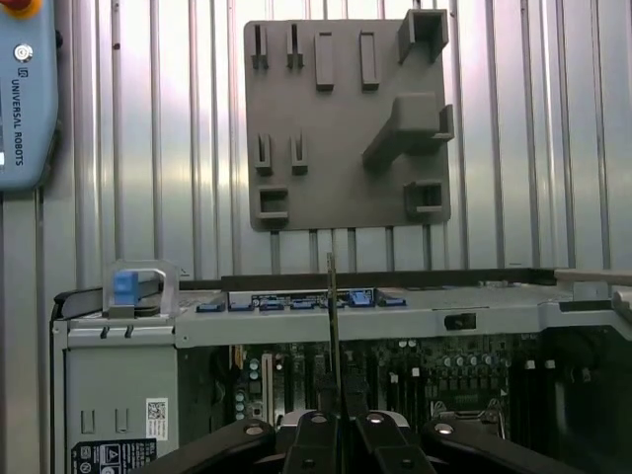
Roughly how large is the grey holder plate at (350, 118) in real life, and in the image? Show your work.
True size ~ 21.6 cm
Opposite edges: (345, 20), (353, 226)
Apparent size = sqrt((353 - 345)**2 + (226 - 20)**2) = 206 px
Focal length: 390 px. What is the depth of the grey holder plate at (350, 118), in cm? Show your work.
Distance = focal length * true size / apparent size = 390 * 21.6 / 206 = 40.9 cm
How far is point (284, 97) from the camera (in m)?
0.400
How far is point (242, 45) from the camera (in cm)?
40.9
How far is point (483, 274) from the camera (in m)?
0.391
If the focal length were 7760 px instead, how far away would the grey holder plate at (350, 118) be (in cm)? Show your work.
Distance = focal length * true size / apparent size = 7760 * 21.6 / 206 = 813.7 cm
